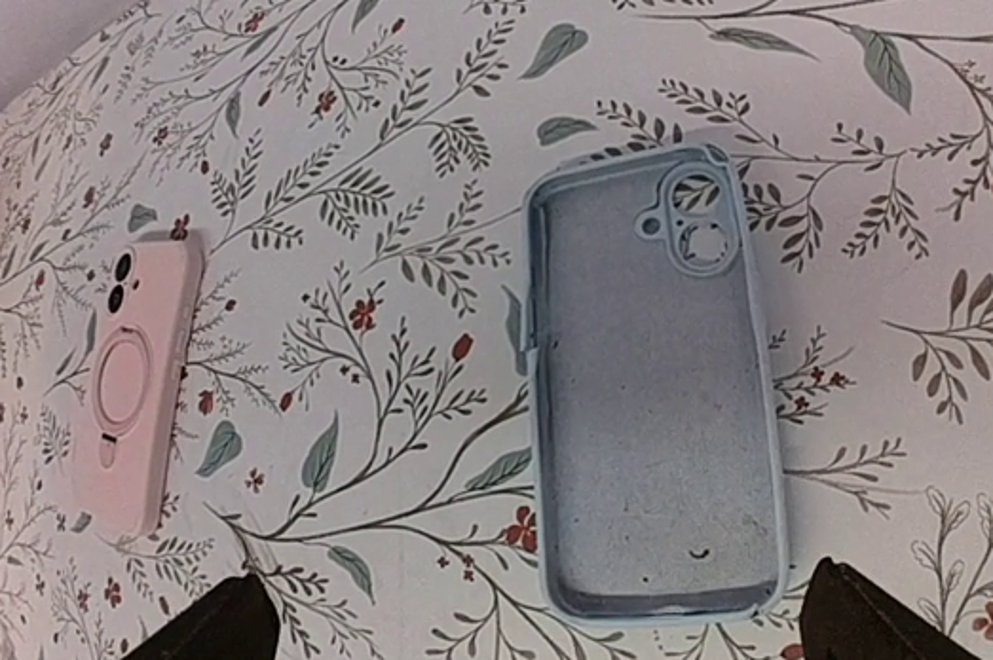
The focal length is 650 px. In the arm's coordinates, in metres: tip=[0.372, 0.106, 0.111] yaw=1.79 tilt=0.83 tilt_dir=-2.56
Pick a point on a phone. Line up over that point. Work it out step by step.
Phone: pixel (120, 446)
Where the gripper would land: (657, 553)
Gap right in the picture ≈ -0.255 m
Gap up in the picture ≈ 0.034 m
Picture right, in the arm's axes = (cos(yaw), sin(yaw)) = (cos(1.79), sin(1.79)) = (-0.217, 0.976)
Picture up, in the arm's axes = (-sin(yaw), cos(yaw)) = (-0.976, -0.217)
Move = gap right × picture right + gap up × picture up = -0.255 × (-0.217, 0.976) + 0.034 × (-0.976, -0.217) = (0.022, -0.256) m
New position = tip + move = (0.372, 0.106) + (0.022, -0.256) = (0.394, -0.150) m
Distance to move = √(0.022² + (-0.256)²) = 0.257 m
Lined up to begin with (within 0.02 m)? 0.257 ≥ 0.02, so no
